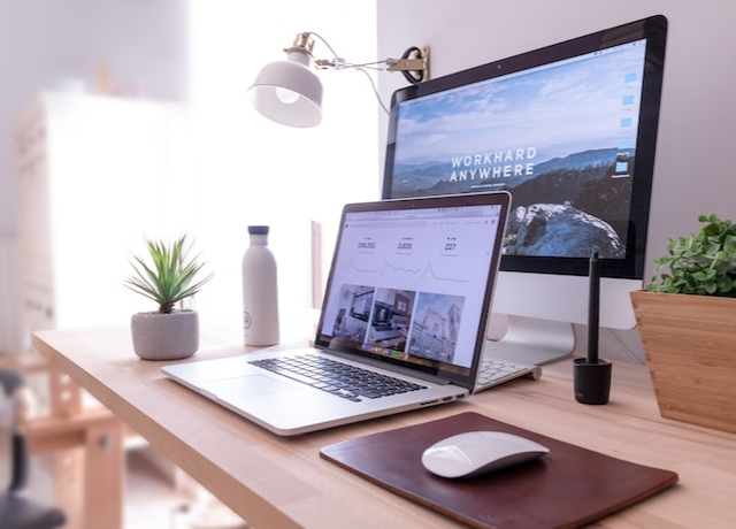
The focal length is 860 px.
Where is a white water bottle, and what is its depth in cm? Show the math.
Position in the image: (260, 291)
Opposite edges: (258, 225), (261, 345)
Size in the image = √((261 − 258)² + (345 − 225)²) = 120 px
True size ≈ 18.3 cm
Distance from the camera = focal length × true size ÷ size in the image = 860 × 18.3 ÷ 120 = 131.2 cm
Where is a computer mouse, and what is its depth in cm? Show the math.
Position in the image: (478, 453)
Opposite edges: (422, 460), (545, 446)
Size in the image = √((545 − 422)² + (460 − 446)²) = 124 px
True size ≈ 11.2 cm
Distance from the camera = focal length × true size ÷ size in the image = 860 × 11.2 ÷ 124 = 77.7 cm
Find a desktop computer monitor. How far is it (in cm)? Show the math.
Position in the image: (547, 170)
Opposite edges: (537, 50), (558, 357)
Size in the image = √((558 − 537)² + (357 − 50)²) = 308 px
True size ≈ 41.7 cm
Distance from the camera = focal length × true size ÷ size in the image = 860 × 41.7 ÷ 308 = 116.4 cm
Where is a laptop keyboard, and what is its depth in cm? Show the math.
Position in the image: (337, 377)
Opposite edges: (252, 361), (424, 386)
Size in the image = √((424 − 252)² + (386 − 361)²) = 174 px
True size ≈ 21.3 cm
Distance from the camera = focal length × true size ÷ size in the image = 860 × 21.3 ÷ 174 = 105.3 cm
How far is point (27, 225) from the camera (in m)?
1.366
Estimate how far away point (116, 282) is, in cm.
152.5
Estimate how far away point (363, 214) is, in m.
1.251
